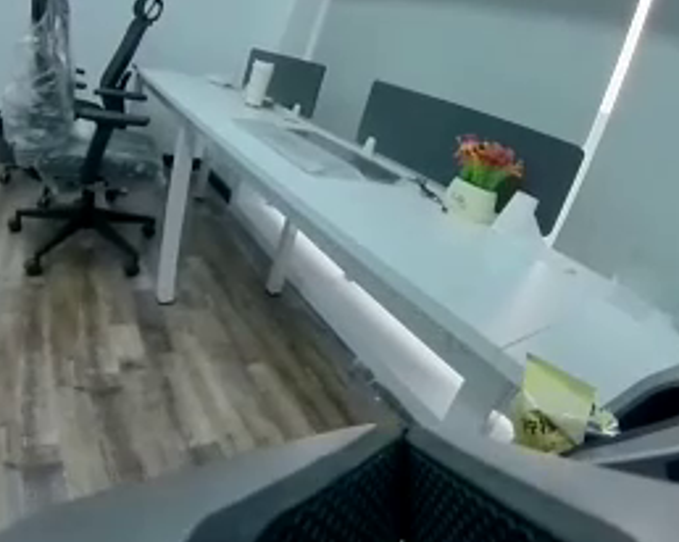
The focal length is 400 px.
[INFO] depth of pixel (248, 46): 244 centimetres
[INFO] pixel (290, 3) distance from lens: 202 centimetres
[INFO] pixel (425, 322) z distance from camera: 47 centimetres
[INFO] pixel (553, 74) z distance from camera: 109 centimetres
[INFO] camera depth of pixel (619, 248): 97 centimetres
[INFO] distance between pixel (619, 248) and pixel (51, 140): 190 centimetres
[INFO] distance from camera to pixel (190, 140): 125 centimetres
